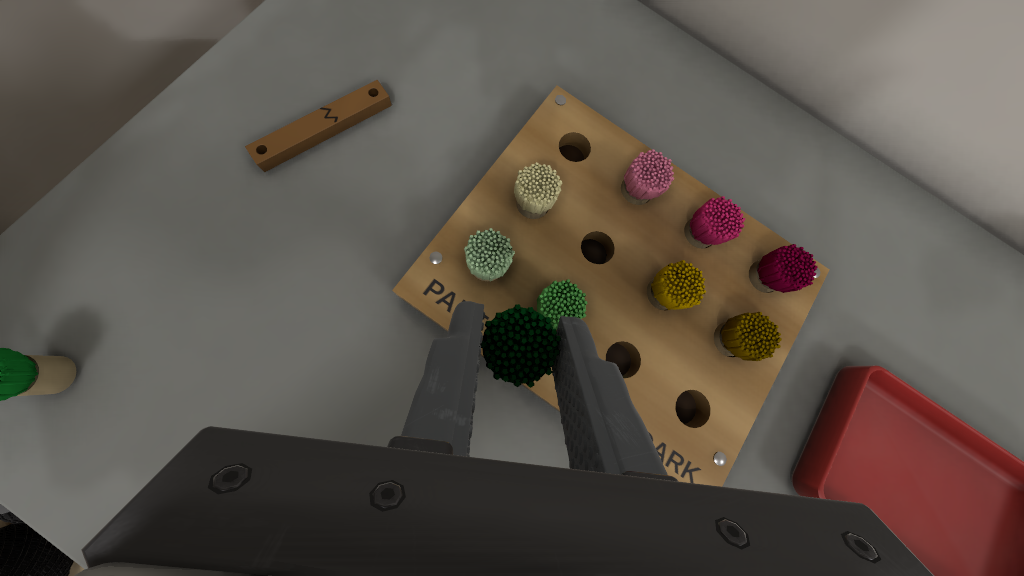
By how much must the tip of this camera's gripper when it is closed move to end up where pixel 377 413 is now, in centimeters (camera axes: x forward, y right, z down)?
(9.4, -8.7, 6.2)

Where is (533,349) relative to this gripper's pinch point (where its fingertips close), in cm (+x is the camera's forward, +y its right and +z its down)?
(-1.5, 0.5, 0.5)

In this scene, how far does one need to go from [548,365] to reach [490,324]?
25 mm

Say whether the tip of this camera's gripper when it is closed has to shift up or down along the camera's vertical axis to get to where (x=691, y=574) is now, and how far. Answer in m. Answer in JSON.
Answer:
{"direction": "down", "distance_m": 0.020}

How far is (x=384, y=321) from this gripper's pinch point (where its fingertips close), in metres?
0.137

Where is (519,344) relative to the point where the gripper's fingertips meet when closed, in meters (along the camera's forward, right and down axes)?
(-0.015, 0.000, 0.003)

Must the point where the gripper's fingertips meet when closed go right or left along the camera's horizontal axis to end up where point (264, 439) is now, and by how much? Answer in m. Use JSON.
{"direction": "left", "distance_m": 0.040}

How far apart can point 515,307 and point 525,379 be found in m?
0.025

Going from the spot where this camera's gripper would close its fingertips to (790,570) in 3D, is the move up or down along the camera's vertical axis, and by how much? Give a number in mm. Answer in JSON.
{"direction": "down", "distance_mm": 22}

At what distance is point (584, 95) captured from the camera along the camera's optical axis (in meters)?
0.308

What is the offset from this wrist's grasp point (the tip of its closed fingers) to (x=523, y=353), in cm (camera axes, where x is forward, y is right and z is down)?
(-1.5, 0.2, 0.6)

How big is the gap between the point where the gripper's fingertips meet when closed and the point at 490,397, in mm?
117

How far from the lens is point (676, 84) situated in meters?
0.318

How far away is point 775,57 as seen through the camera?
31.3 centimetres

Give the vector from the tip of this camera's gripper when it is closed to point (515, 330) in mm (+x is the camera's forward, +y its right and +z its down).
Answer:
(-17, -1, -2)

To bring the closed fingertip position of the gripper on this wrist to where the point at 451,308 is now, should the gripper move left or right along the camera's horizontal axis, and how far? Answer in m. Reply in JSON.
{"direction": "left", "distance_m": 0.039}

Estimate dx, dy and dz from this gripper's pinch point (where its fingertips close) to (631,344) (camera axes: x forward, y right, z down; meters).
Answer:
(0.095, 0.073, 0.019)

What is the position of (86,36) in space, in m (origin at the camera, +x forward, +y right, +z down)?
(0.457, -0.497, -0.294)

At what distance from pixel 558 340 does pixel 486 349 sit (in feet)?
0.083

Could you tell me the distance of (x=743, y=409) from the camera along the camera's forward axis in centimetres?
24.4
